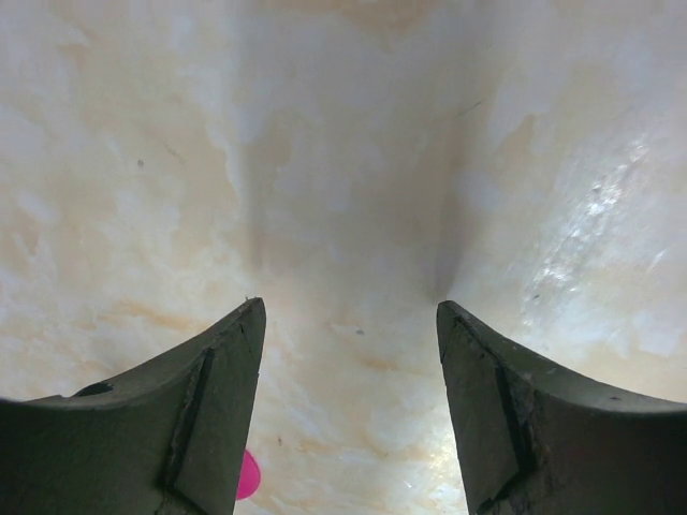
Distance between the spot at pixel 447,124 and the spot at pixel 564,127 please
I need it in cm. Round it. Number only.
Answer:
3
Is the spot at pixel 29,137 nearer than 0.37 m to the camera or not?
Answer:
Yes.
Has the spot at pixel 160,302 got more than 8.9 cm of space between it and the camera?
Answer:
Yes.
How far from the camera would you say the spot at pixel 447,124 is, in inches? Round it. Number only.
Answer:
5
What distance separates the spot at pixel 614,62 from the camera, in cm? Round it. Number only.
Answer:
11
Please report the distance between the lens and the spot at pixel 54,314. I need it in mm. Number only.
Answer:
206
